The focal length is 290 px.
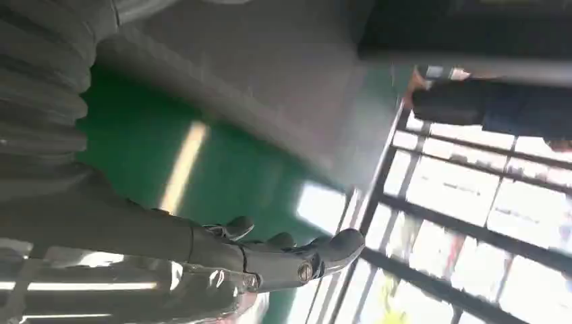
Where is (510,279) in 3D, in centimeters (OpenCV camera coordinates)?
(153.1, 79.0, 197.0)

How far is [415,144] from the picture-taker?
250.7 cm

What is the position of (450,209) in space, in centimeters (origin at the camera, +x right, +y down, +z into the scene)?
(128.8, 35.8, 228.2)

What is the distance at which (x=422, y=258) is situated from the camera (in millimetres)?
2299

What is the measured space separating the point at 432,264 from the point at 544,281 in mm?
657

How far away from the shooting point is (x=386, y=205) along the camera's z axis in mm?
2512

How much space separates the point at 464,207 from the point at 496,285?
0.56 meters

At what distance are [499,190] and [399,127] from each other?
900 millimetres

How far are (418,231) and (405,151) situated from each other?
2.231 ft

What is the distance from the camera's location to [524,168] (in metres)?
2.08

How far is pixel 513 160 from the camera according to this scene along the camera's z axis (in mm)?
2121

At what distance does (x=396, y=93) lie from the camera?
2.012ft

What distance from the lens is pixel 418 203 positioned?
2.40 meters

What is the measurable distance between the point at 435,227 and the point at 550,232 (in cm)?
68.9

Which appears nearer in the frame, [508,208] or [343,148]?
[343,148]

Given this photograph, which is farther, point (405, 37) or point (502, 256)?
point (502, 256)

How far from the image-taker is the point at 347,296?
2507mm

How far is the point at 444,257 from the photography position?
221.9 centimetres

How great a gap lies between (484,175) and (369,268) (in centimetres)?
116.2

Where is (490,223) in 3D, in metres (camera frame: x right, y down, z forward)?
(1.498, 0.438, 2.121)

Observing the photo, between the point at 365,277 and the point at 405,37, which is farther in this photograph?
the point at 365,277
